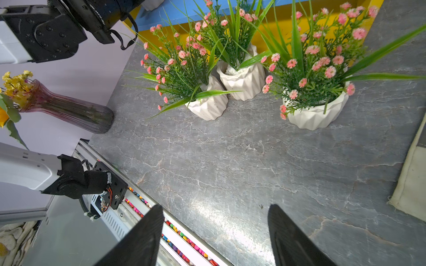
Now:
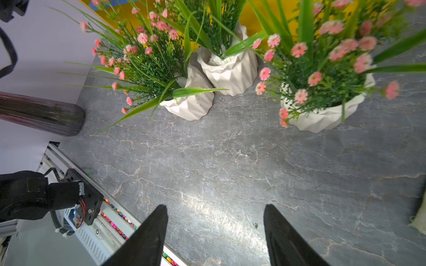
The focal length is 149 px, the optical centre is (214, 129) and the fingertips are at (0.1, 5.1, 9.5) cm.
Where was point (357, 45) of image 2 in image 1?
[330, 61]
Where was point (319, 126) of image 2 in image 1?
[313, 123]
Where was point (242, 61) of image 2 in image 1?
[253, 72]
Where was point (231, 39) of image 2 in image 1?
[244, 55]
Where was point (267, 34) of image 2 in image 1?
[271, 52]
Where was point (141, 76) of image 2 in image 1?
[176, 81]
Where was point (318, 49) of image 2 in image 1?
[306, 63]
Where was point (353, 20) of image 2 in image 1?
[332, 44]
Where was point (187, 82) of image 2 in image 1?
[208, 87]
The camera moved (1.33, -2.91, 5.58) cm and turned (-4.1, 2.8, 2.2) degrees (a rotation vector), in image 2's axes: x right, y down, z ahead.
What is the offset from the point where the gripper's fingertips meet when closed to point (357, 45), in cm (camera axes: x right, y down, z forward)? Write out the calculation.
Same point in image 1: (330, 61)
Lens distortion: small
With the camera's turn undone = (330, 61) rotated by (4.1, -2.8, -2.2) degrees = (320, 46)
Shift in x = 320 - 357 = -37 px
Pixels from centre = 320 - 214 = 106 px
Depth = (focal length * move right - pixels from centre * move ahead) / shift = (149 * 1.33 - 106 * 5.58) / (-37) = (198.17 - 591.48) / (-37) = -393.31 / (-37) = 10.6 cm
Right of the camera ≈ 10.2 cm
Down from the camera ≈ -5.5 cm
From the fingertips = (right, down, depth) - fingertips = (10.2, -5.5, 10.6) - (0.1, 5.1, 9.5) = (10.1, -10.6, 1.1) cm
Between the fingers? no
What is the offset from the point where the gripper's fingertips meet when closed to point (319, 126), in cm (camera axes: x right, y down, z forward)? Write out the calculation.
Same point in image 1: (313, 123)
Lens distortion: small
With the camera's turn undone = (313, 123) rotated by (4.1, -2.8, -2.2) degrees = (303, 109)
Shift in y = 109 - 126 = -17 px
Pixels from centre = 109 - 129 = -20 px
Depth = (focal length * move down - pixels from centre * move ahead) / shift = (149 * (-2.91) - (-20) * 5.58) / (-17) = (-433.59 - (-111.6)) / (-17) = -321.99 / (-17) = 18.9 cm
Right of the camera = (x - centre x) * depth / focal length = (319 - 214) * 18.9 / 149 = 13.3 cm
Down from the camera = (y - centre y) * depth / focal length = (126 - 129) * 18.9 / 149 = -0.4 cm
From the fingertips = (right, down, depth) - fingertips = (13.3, -0.4, 18.9) - (0.1, 5.1, 9.5) = (13.2, -5.5, 9.4) cm
Between the fingers? no
